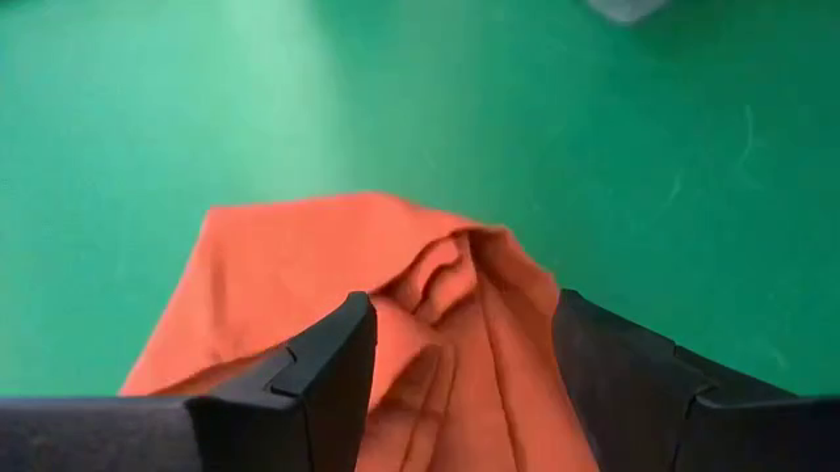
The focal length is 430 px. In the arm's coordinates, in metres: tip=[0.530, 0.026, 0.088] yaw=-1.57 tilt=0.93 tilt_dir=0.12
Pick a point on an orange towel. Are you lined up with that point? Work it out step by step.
Orange towel: at (470, 412)
Spot straight below the gripper: (474, 371)
Gap right in the image ≈ -0.002 m
Gap up in the image ≈ -0.014 m
Image right, in the arm's axes = (cos(yaw), sin(yaw)) = (cos(-1.57), sin(-1.57)) = (0.001, -1.000)
Image up, in the arm's axes = (-sin(yaw), cos(yaw)) = (1.000, 0.001)
Move = gap right · image right + gap up · image up = -0.002 · (0.001, -1.000) + (-0.014) · (1.000, 0.001) = (-0.014, 0.002) m
Target = tip + move = (0.530, 0.026) + (-0.014, 0.002) = (0.516, 0.028) m
Distance to move = √((-0.014)² + 0.002²) = 0.014 m
Lined up (within 0.02 m)? 0.014 < 0.02, so yes
